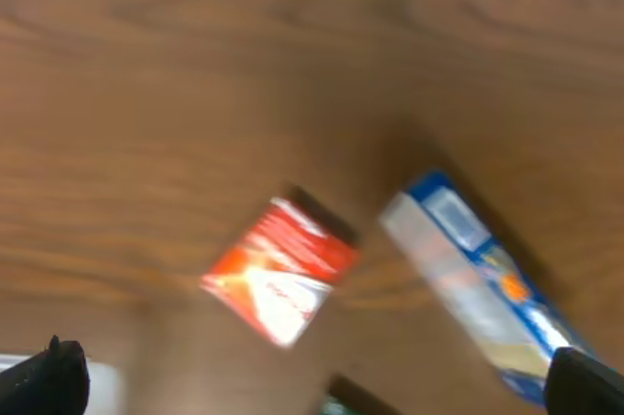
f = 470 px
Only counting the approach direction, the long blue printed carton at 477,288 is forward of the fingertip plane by 0.162 meters.
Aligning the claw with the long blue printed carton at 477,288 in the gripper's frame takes 0.096 meters right and 0.086 meters down.
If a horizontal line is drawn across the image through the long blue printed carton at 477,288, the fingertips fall below it.
